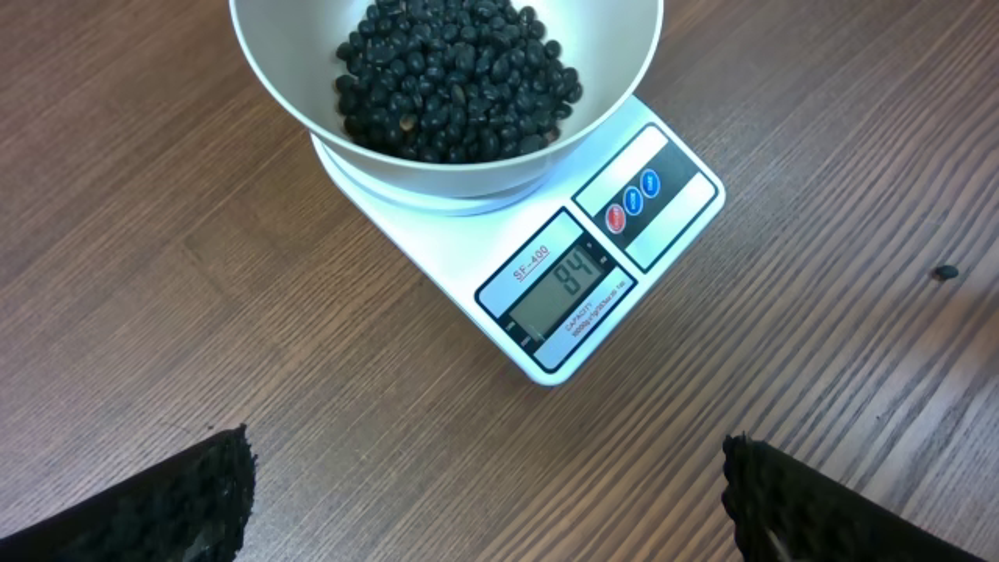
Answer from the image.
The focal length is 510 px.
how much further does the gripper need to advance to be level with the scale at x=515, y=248 0.165 m forward.
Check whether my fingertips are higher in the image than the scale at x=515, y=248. No.
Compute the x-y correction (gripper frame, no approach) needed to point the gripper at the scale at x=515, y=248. 0.008 m right, then 0.025 m down.
